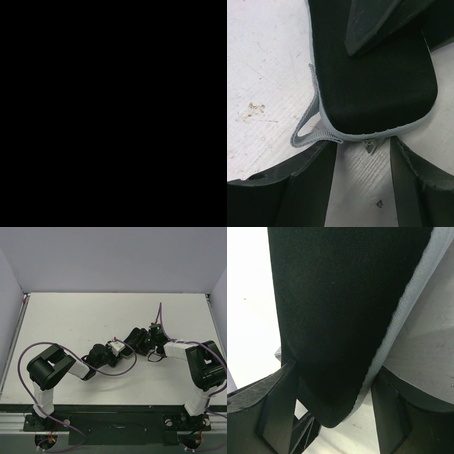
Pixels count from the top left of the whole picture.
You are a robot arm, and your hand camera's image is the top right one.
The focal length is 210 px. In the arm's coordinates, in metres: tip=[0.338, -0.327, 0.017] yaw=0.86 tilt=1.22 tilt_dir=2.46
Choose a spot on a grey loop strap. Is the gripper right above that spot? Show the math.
Grey loop strap: at (307, 137)
Spot straight below the gripper: (362, 139)
Error right in the image ≈ -0.041 m
Error up in the image ≈ 0.002 m
Image right, in the arm's axes = (cos(yaw), sin(yaw)) = (cos(0.86), sin(0.86)) = (0.652, 0.758)
Image up, in the arm's axes = (-sin(yaw), cos(yaw)) = (-0.758, 0.652)
Move = error right × image right + error up × image up = -0.041 × (0.652, 0.758) + 0.002 × (-0.758, 0.652) = (-0.028, -0.030) m
Goal = tip + move = (0.338, -0.327) + (-0.028, -0.030) = (0.310, -0.357) m
Distance to move = √((-0.028)² + (-0.030)²) = 0.041 m
Lined up (within 0.02 m)? 0.041 ≥ 0.02, so no
